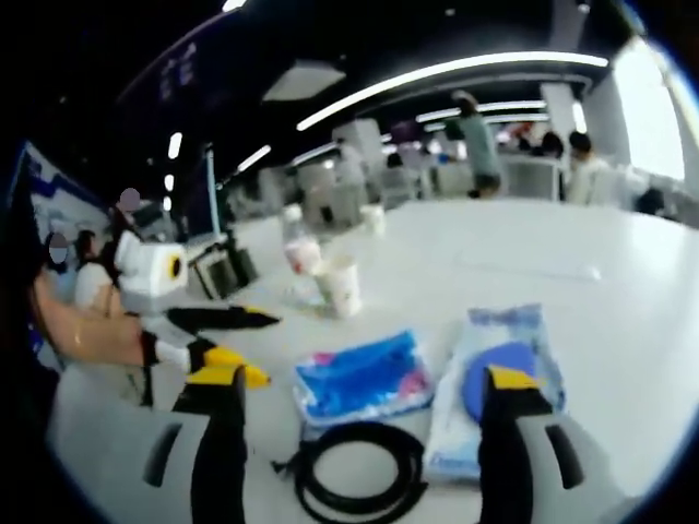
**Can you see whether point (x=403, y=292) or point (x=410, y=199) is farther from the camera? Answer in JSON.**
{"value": "point (x=410, y=199)"}

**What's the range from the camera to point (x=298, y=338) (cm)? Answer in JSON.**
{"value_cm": 32.9}

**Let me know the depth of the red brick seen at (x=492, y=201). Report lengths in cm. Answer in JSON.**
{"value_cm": null}

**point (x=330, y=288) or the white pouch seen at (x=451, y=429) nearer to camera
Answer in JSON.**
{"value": "white pouch seen at (x=451, y=429)"}

